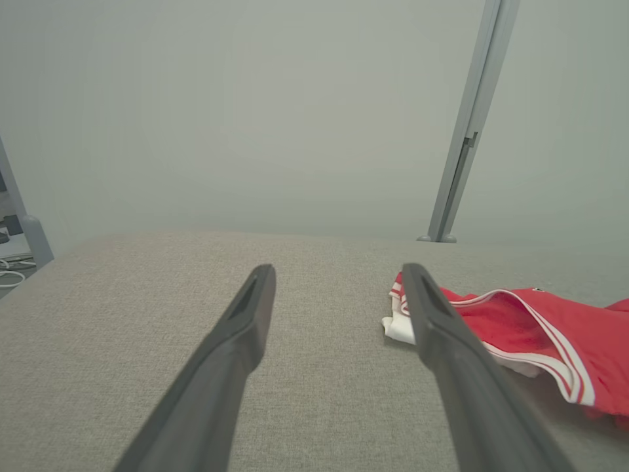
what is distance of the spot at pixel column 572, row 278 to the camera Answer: Looks like 0.413 m.
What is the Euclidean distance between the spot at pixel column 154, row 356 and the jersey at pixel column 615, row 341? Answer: About 0.384 m, straight-line.
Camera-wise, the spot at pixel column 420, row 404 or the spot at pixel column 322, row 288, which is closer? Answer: The nearer one is the spot at pixel column 420, row 404.
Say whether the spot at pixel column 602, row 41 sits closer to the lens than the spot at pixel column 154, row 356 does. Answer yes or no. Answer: no
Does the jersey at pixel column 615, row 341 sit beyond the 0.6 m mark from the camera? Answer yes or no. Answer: no
